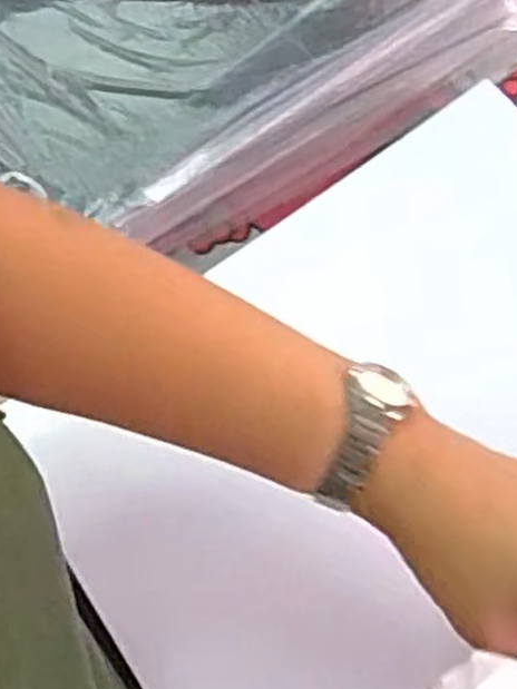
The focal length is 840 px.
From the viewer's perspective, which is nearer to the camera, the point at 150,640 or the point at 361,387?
the point at 361,387

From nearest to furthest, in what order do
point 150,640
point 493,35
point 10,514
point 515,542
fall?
point 10,514, point 515,542, point 150,640, point 493,35

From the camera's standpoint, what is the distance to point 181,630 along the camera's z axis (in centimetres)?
45.4

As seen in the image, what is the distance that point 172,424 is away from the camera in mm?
370

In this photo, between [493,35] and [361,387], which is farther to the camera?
[493,35]

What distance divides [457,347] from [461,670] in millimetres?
177

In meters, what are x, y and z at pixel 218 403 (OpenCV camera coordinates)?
(-0.016, 0.024, 0.362)

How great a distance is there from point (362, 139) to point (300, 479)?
0.289m

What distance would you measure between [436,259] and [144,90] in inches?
8.36

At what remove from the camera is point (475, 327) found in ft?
1.691

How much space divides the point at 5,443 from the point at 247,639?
217mm

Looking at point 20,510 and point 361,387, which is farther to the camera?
point 361,387

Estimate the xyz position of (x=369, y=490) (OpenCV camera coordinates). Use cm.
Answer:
(4.5, 5.8, 34.9)

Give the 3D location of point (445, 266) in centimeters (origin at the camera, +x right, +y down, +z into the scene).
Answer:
(11.8, -4.9, 52.1)

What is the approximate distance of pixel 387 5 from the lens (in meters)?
0.523

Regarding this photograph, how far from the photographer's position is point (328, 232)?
1.725ft

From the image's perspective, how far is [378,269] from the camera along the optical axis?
523mm

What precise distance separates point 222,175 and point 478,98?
7.02 inches

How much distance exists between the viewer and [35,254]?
1.142ft

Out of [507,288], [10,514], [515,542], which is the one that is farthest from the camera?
[507,288]

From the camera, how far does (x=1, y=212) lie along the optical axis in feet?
1.136

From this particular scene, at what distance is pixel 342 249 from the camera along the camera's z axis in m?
0.524

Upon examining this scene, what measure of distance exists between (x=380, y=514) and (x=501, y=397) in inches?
7.30
